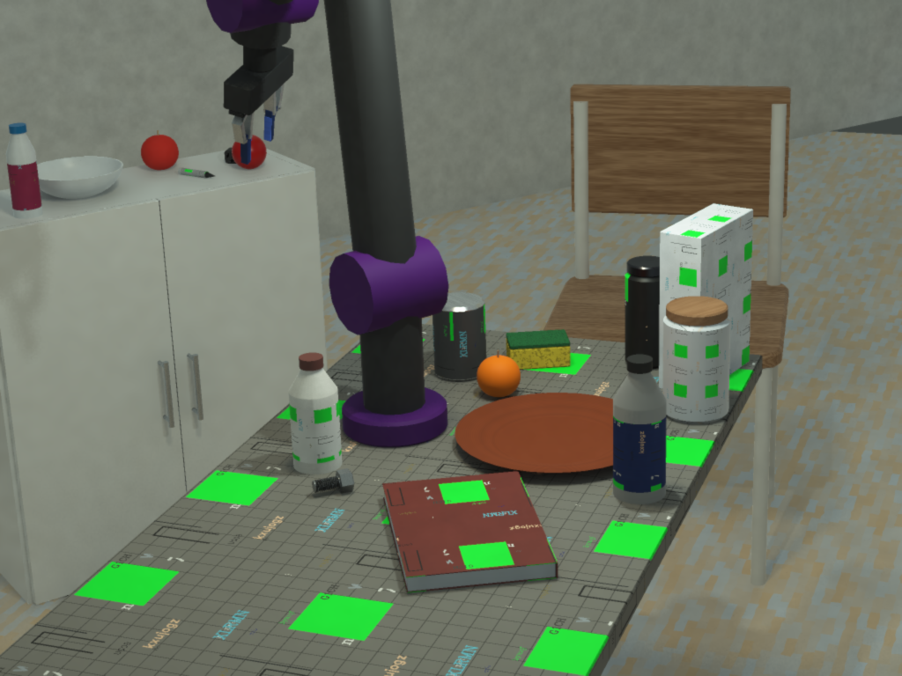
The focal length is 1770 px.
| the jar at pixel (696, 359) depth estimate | 2.26 m |
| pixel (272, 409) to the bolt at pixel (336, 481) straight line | 1.34 m |
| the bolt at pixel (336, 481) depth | 2.14 m |
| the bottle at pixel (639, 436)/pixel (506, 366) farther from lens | Pixel (506, 366) |
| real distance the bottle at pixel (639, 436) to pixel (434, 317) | 0.49 m |
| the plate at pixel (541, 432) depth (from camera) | 2.28 m |
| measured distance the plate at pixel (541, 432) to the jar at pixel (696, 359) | 0.22 m |
